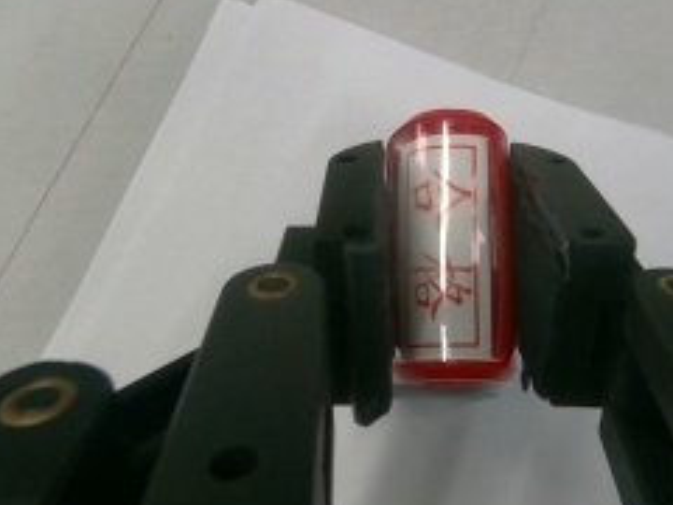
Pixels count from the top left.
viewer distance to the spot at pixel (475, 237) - 4.0 inches
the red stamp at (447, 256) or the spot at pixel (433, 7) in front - The red stamp at (447, 256)
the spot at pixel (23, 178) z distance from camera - 6.1 inches
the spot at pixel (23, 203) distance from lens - 6.0 inches
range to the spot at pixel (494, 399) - 5.0 inches
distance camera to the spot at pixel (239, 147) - 5.8 inches
